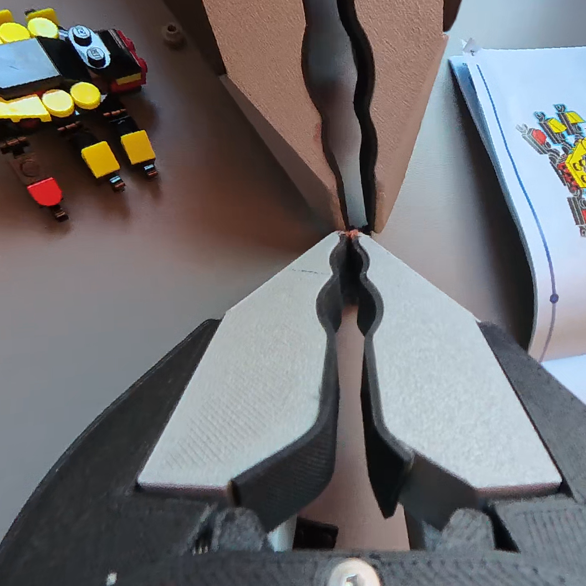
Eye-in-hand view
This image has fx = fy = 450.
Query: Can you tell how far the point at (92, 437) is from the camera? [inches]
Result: 3.0 inches
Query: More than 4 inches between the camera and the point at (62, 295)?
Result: yes
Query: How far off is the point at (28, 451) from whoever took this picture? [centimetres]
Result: 14.7 centimetres
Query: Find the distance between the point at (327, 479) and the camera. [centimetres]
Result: 7.7 centimetres
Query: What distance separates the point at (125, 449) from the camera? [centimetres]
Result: 7.4 centimetres
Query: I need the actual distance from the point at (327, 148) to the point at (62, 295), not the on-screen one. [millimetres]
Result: 98 millimetres
